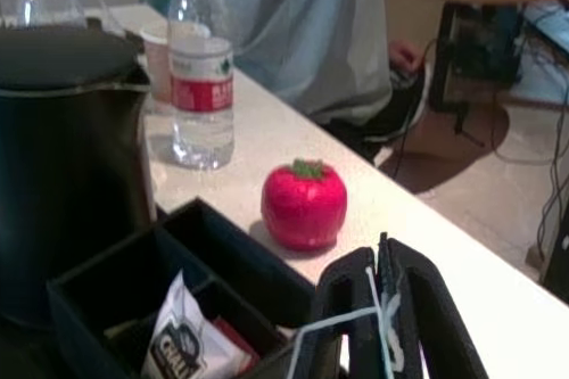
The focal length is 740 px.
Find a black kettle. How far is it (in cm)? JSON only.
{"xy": [44, 82], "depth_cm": 44.2}
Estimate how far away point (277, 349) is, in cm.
41.3
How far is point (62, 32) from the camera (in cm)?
51.4
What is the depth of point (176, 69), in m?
0.718
